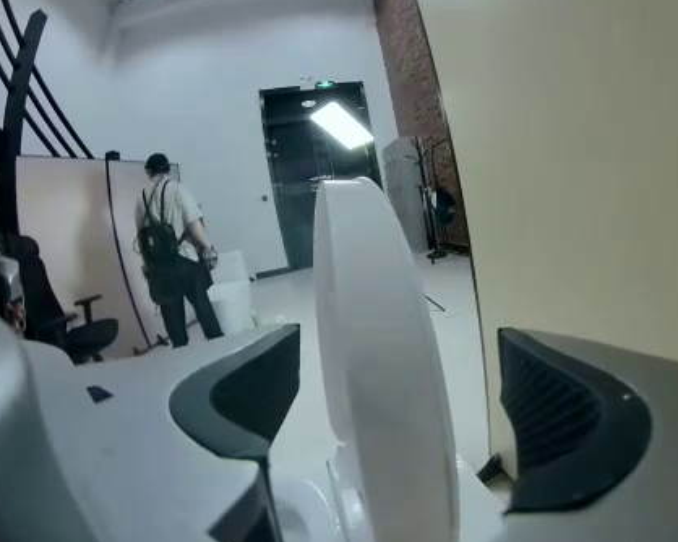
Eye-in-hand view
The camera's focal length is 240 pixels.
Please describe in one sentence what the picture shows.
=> The picture shows an indoor space viewed past two dark gripper pads and an upright, glossy white object, with a person standing with their back to the camera on the left and a dark door in the background.
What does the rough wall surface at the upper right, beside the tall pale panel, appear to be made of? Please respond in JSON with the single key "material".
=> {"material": "brick"}
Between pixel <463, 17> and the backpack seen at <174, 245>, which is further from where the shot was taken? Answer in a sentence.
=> Checking the backpack seen at <174, 245> against pixel <463, 17>, the farther from the camera turns out to be the backpack seen at <174, 245>.
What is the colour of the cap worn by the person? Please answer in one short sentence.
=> The cap is black.
